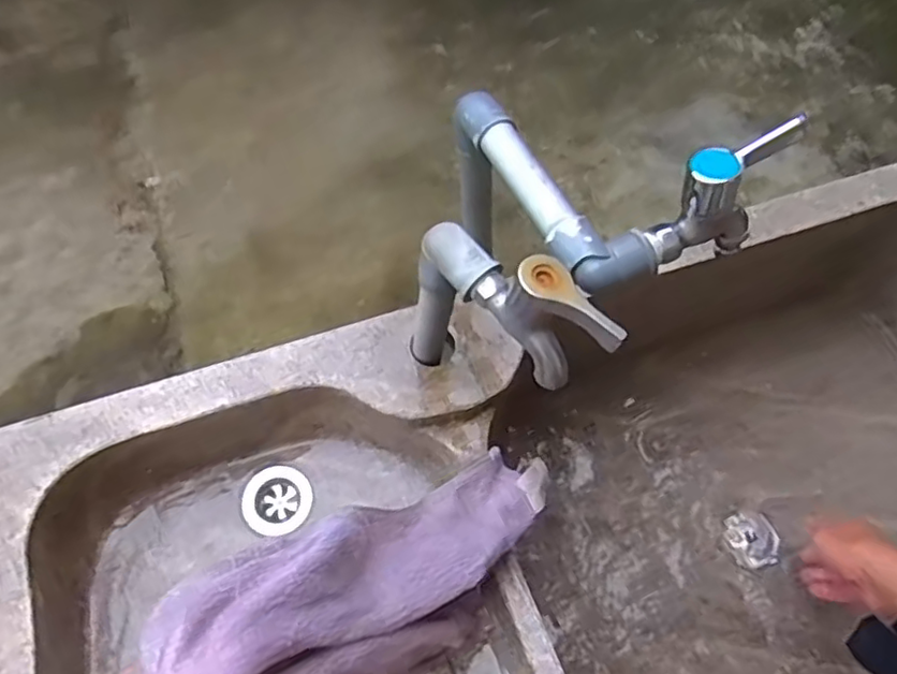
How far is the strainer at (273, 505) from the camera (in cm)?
59.9
